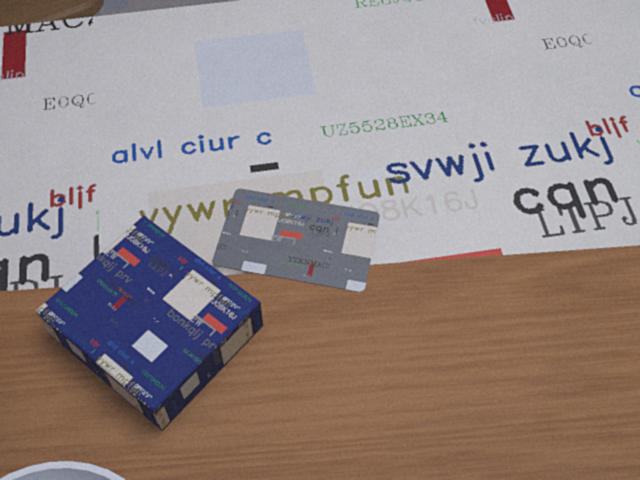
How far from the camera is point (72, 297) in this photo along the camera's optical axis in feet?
1.401

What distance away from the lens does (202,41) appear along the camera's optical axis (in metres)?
0.567

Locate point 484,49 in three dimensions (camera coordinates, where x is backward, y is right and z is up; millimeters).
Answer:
(-563, 109, 126)

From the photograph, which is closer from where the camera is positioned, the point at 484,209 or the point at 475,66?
the point at 484,209

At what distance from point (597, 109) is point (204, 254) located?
0.860ft

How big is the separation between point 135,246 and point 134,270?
0.015 meters

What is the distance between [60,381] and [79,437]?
0.107 feet

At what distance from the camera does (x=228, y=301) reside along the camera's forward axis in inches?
16.76

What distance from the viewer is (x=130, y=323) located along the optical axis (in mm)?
419

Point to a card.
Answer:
[297,239]

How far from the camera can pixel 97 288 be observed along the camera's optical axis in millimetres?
430

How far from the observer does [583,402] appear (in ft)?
1.398

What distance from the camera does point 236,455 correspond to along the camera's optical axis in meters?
0.411

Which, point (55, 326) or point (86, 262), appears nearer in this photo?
point (55, 326)

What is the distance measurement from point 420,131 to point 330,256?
0.108 meters

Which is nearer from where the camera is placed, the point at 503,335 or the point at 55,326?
the point at 55,326

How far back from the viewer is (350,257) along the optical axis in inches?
18.57

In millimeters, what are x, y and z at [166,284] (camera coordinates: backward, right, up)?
(-431, -78, -23)
